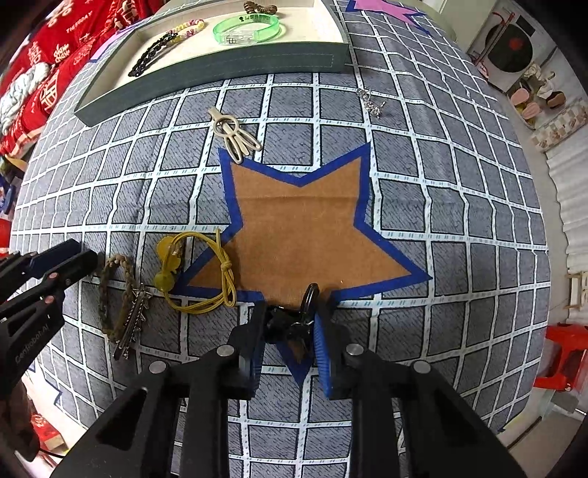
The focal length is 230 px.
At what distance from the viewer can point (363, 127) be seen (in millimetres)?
136

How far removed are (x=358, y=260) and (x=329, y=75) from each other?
15.5cm

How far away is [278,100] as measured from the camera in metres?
0.14

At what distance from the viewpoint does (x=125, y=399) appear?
47 mm

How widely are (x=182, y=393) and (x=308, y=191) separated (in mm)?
120

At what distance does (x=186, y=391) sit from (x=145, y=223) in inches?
4.38

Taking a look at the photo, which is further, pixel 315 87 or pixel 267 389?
pixel 315 87

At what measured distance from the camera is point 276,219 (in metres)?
0.13

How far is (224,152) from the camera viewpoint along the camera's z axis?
135mm

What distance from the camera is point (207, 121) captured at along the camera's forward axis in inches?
5.49

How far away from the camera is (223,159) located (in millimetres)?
134

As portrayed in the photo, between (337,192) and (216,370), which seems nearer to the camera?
(216,370)

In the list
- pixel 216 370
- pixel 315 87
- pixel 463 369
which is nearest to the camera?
pixel 216 370

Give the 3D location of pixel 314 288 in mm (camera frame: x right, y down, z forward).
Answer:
(13, 19, 116)

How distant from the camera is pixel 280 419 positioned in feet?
0.36

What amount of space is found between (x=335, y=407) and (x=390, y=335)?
5.5 cm

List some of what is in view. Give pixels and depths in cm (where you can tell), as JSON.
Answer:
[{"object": "braided bracelet", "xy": [118, 293]}, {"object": "black hair tie", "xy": [294, 319]}, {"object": "yellow hair tie", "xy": [198, 271]}, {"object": "brown star", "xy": [305, 235], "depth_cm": 12.5}, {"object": "silver clip", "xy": [134, 319], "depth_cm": 11.9}, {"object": "small silver chain", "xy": [369, 102]}]

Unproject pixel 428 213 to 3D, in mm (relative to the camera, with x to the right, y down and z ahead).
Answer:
(92, -24, 126)
